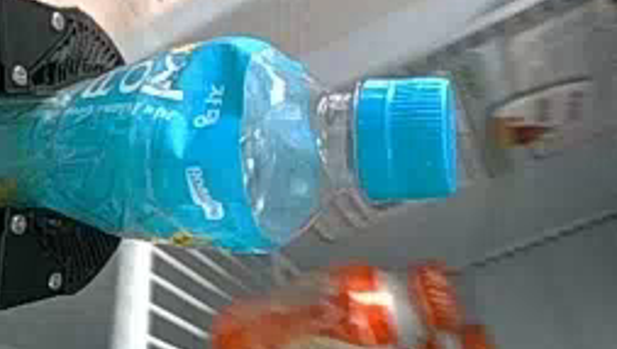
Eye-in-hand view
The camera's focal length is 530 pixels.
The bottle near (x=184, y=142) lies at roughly one hundred five millimetres from the camera.
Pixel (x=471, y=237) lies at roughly four hundred ninety-four millimetres from the camera.
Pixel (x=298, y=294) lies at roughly two hundred eighty-five millimetres from the camera.
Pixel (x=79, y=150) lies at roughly one hundred eighteen millimetres from the camera.
